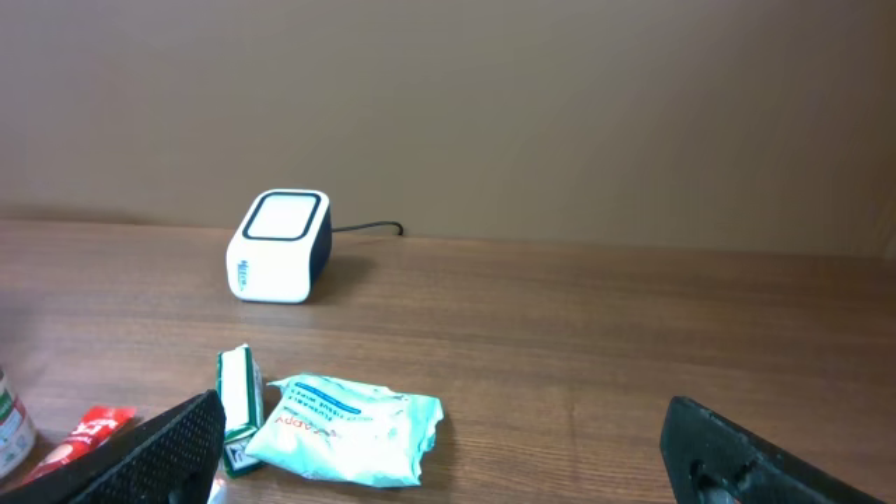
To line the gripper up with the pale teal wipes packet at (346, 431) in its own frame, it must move 15.3 cm down.
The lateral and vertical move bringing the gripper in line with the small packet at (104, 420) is 24.1 cm to the left and 17.0 cm down.
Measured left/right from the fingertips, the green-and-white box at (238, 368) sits 15.2 cm to the left.
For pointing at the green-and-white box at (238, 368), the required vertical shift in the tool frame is down.
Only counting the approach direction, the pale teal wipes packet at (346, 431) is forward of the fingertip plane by 14.1 cm.
